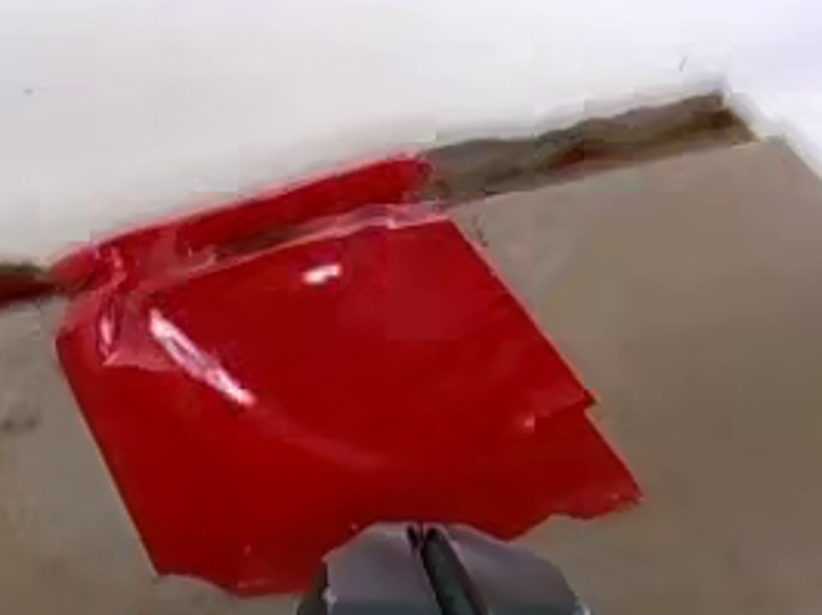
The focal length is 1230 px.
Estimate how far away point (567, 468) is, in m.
0.115
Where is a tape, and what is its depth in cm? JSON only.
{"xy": [329, 387], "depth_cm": 11.9}
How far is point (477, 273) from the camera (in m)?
0.130
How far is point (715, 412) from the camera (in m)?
0.121
